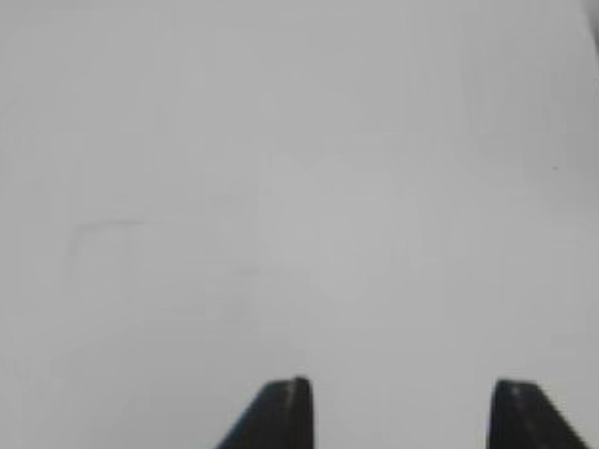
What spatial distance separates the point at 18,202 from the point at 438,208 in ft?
0.582

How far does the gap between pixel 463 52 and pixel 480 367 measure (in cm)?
17.7

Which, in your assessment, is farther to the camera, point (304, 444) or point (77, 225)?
point (77, 225)

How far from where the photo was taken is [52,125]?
1.447 feet

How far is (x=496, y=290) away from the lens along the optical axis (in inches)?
14.44

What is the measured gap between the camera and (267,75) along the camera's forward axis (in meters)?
0.455

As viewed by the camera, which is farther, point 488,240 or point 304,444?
point 488,240

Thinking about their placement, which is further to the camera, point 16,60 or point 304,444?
point 16,60

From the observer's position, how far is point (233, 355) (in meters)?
0.356

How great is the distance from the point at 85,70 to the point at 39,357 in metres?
0.162

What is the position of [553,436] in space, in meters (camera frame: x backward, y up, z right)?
(-0.100, -0.023, 0.027)

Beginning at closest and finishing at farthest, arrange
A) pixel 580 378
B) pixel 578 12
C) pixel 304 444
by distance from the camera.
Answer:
pixel 304 444 → pixel 580 378 → pixel 578 12

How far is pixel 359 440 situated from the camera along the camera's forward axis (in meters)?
0.330

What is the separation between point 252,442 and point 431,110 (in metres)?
0.348

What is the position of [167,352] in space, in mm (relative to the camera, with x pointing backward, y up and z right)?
(-359, -47, -49)

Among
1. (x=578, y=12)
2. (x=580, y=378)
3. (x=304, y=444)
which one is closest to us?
(x=304, y=444)

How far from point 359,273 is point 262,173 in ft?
0.229

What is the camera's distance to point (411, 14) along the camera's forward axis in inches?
18.77

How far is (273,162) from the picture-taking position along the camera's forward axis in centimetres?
41.8

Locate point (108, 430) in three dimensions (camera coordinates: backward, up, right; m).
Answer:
(-0.341, -0.072, -0.066)

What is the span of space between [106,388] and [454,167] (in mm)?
171

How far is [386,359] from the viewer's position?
35.0 cm

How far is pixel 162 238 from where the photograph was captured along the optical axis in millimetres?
394
